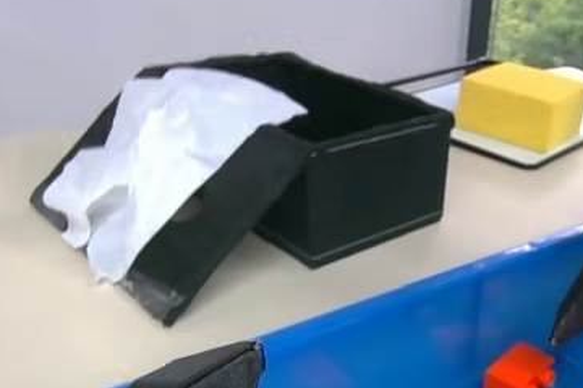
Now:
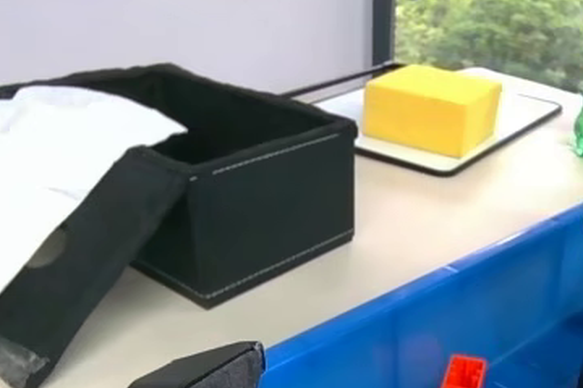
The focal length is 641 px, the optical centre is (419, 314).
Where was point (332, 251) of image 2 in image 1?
[422, 229]
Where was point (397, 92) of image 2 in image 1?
[490, 88]
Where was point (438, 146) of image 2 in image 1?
[524, 141]
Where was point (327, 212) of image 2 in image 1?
[420, 194]
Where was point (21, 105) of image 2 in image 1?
[171, 85]
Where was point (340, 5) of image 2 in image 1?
[441, 1]
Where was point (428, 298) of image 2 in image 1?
[508, 269]
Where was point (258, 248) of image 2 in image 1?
[359, 220]
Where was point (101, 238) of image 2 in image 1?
[233, 200]
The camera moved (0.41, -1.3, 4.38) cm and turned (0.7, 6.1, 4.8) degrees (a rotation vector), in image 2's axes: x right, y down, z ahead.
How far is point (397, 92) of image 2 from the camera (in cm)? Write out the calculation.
Match in image 1: (490, 88)
Lens distortion: small
With the camera's turn undone = (490, 88) rotated by (-0.7, -6.1, -4.8) degrees = (403, 96)
Disparity in x = 403 - 397 = 6 px, too small to triangulate
Depth ≈ 56.7 cm
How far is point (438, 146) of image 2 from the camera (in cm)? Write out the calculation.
Match in image 1: (524, 141)
Lens distortion: small
With the camera's turn undone = (524, 141) rotated by (-0.7, -6.1, -4.8) degrees = (440, 146)
Disparity in x = 440 - 438 = 2 px, too small to triangulate
Depth ≈ 57.4 cm
